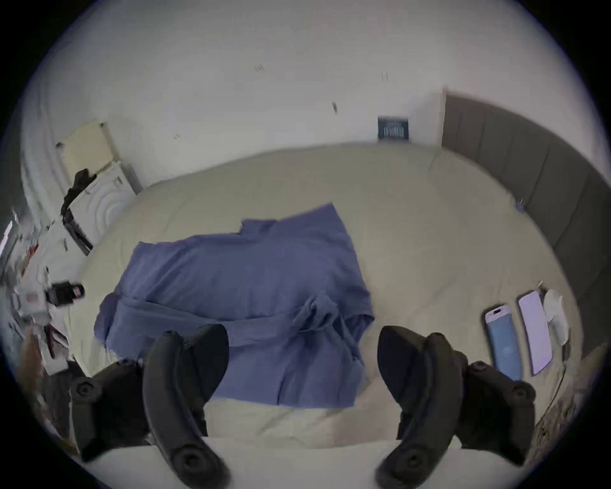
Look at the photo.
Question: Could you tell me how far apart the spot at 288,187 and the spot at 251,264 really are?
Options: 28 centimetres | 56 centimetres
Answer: 28 centimetres

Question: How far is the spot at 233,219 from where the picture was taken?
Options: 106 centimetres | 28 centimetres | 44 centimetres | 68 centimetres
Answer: 44 centimetres

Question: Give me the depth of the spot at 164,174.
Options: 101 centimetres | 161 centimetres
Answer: 101 centimetres

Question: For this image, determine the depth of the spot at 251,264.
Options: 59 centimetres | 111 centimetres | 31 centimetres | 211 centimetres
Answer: 31 centimetres

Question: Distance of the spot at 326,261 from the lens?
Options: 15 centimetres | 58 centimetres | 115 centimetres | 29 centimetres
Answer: 29 centimetres

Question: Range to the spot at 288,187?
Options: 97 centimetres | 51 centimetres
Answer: 51 centimetres

